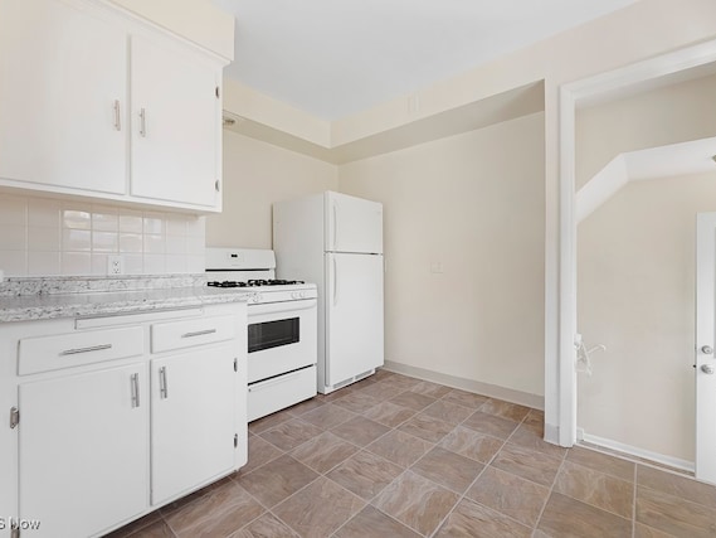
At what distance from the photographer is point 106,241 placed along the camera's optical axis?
1919 mm

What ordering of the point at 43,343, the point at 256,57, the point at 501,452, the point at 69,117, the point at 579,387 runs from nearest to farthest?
the point at 43,343, the point at 69,117, the point at 501,452, the point at 256,57, the point at 579,387

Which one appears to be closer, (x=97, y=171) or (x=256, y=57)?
(x=97, y=171)

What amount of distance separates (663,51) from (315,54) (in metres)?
2.03

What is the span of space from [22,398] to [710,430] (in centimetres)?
406

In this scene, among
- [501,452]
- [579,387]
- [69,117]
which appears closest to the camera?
[69,117]

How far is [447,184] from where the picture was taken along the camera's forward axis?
3072 millimetres

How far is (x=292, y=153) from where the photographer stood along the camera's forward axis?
137 inches

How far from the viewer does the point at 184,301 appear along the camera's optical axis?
1.55 metres

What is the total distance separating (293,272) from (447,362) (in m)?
1.63

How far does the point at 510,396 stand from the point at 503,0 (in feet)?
8.80

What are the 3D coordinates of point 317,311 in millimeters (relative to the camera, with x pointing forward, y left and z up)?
(2884, 336, -364)

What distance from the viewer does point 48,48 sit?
1.49 m

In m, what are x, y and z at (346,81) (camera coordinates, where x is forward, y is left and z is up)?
(2.64, 0.08, 1.48)

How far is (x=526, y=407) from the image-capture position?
255 cm

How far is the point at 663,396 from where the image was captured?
8.81 feet

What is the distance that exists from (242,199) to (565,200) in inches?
100

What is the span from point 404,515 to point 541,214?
2.20 meters

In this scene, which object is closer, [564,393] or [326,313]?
[564,393]

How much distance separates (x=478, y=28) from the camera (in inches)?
79.9

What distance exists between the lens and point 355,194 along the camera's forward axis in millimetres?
3768

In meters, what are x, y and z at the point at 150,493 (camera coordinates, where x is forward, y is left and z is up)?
(1.44, 0.86, -0.93)

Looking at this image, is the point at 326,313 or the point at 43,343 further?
the point at 326,313
